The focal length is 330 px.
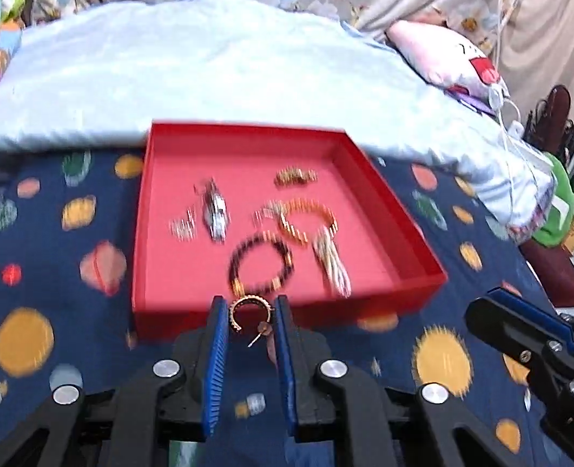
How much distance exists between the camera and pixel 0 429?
127 mm

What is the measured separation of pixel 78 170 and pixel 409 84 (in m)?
0.812

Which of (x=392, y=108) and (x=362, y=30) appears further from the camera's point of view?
(x=362, y=30)

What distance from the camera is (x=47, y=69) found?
1.314 ft

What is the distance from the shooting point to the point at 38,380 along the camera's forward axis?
163mm

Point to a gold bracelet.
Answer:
[307, 221]

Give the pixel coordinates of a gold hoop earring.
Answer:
(244,313)

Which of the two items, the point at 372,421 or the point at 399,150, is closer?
the point at 372,421

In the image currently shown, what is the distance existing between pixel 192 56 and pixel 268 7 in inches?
22.33

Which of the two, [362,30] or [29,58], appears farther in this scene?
[362,30]

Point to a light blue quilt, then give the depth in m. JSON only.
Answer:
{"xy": [196, 72], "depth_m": 0.484}

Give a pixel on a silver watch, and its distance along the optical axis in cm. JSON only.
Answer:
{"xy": [216, 213], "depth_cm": 30.6}

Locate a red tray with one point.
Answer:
(163,300)

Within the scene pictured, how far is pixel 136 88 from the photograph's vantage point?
1.335 feet

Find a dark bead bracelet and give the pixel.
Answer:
(261, 262)

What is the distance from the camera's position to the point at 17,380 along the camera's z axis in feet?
0.512

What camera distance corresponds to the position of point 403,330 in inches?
10.57

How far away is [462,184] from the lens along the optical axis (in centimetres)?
50.9

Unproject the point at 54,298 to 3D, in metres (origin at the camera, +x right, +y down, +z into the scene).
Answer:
(-0.179, 0.054, 0.210)

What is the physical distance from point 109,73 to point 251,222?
0.352m

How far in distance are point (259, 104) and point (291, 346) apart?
0.414m

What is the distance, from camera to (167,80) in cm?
44.3

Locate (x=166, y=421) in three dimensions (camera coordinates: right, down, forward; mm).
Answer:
(-26, 44, 64)
